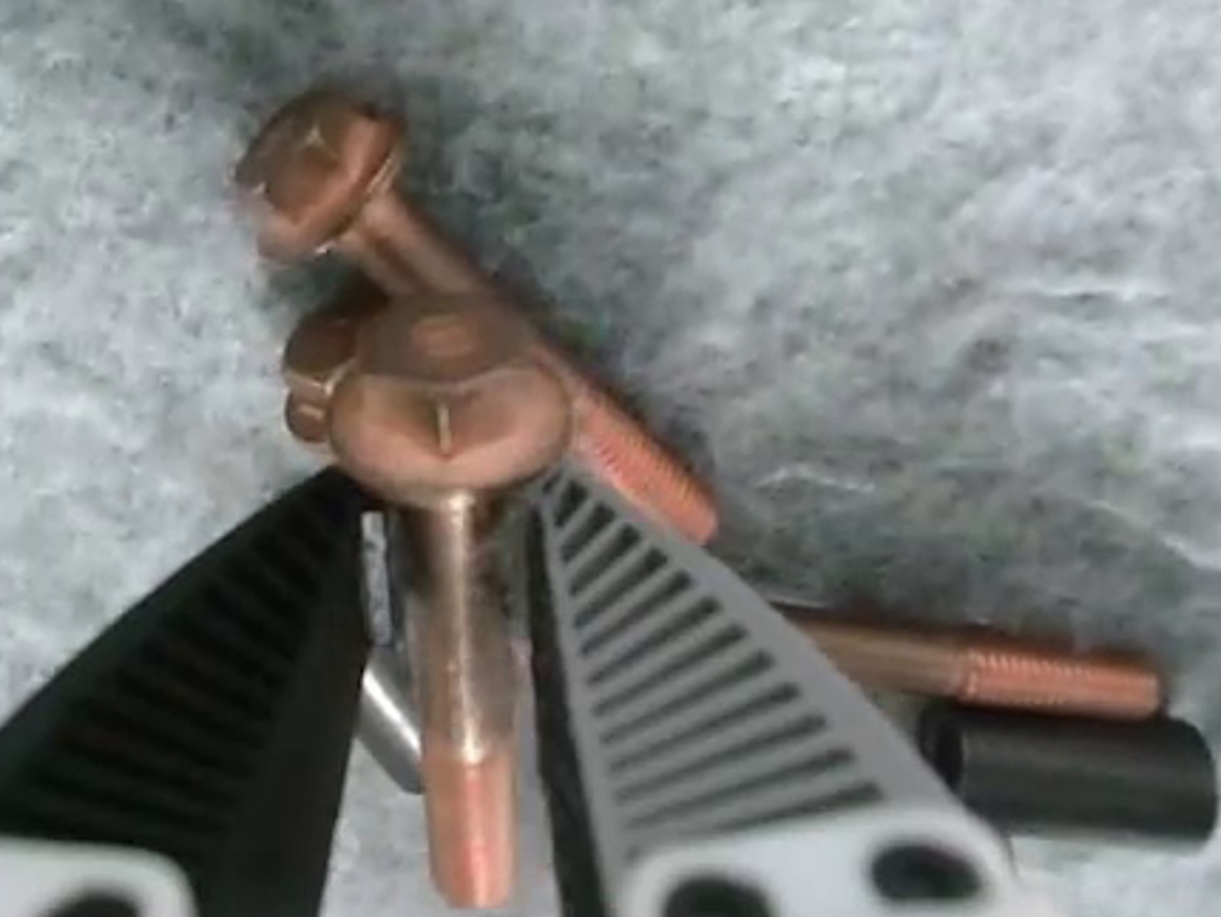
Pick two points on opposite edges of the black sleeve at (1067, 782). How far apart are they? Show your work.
True span ~ 1.7 cm
Opposite edges: (1063, 840), (1072, 715)
Span in pixels = sqrt((1072 - 1063)**2 + (840 - 715)**2) = 125 px
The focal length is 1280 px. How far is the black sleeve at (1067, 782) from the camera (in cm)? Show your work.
Depth = focal length * true span / span in pixels = 1280 * 1.7 / 125 = 17.4 cm
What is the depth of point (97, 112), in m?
0.144
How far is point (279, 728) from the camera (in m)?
0.094
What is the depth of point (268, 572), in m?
0.112
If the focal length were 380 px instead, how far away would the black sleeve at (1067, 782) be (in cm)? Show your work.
Depth = focal length * true span / span in pixels = 380 * 1.7 / 125 = 5.2 cm
